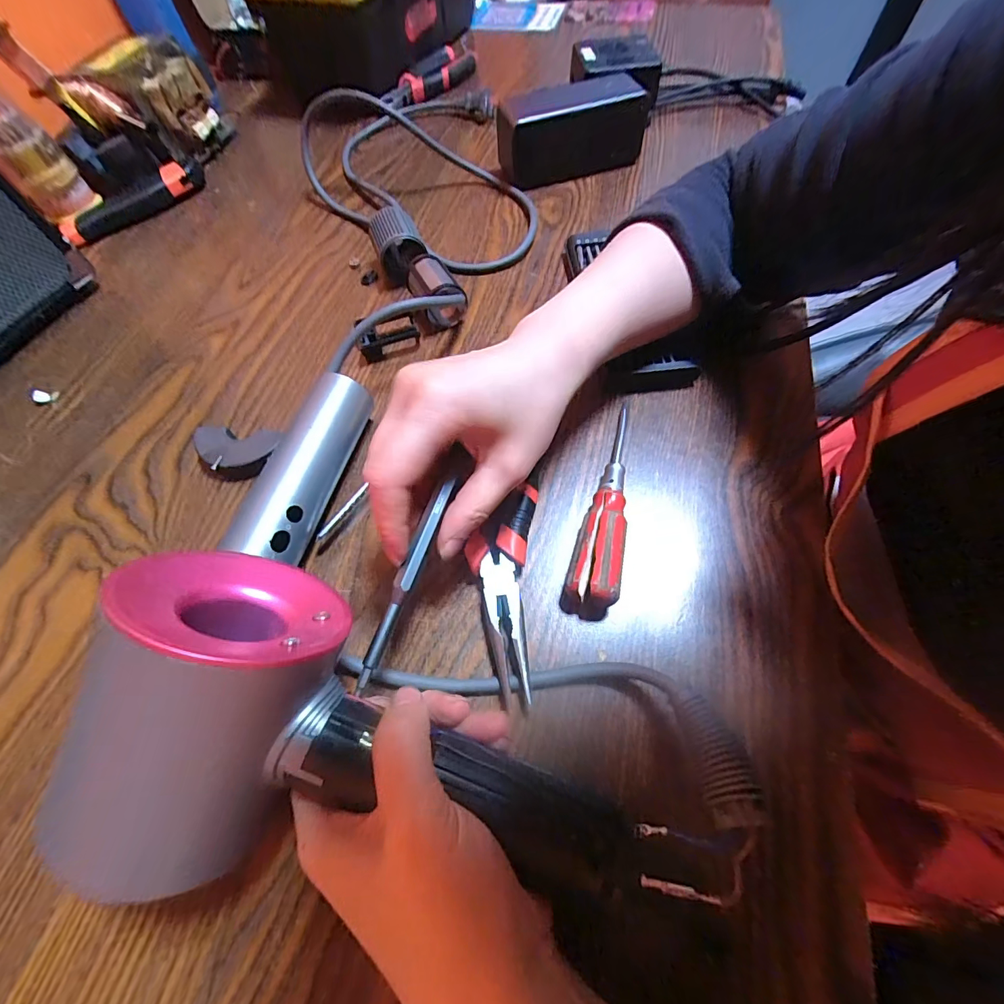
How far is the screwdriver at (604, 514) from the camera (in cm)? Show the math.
Opposite edges: (626, 405), (570, 614)
Real size parallel to the image plane ≈ 12.2 cm
Size in pixels = √((626 - 570)² + (614 - 405)²) = 216 px
Focal length ≈ 430 px
Distance from the camera = focal length × real size / size in pixels = 430 × 12.2 / 216 = 24.3 cm
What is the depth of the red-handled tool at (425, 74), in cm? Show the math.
Opposite edges: (392, 106), (473, 52)
Real size parallel to the image plane ≈ 11.9 cm
Size in pixels = √((473 - 392)² + (106 - 52)²) = 97 px
Distance from the camera = focal length × real size / size in pixels = 430 × 11.9 / 97 = 52.8 cm
